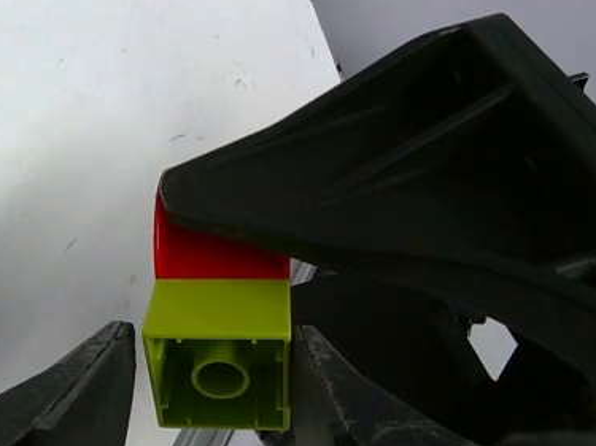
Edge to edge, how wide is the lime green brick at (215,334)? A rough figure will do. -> 31 millimeters.
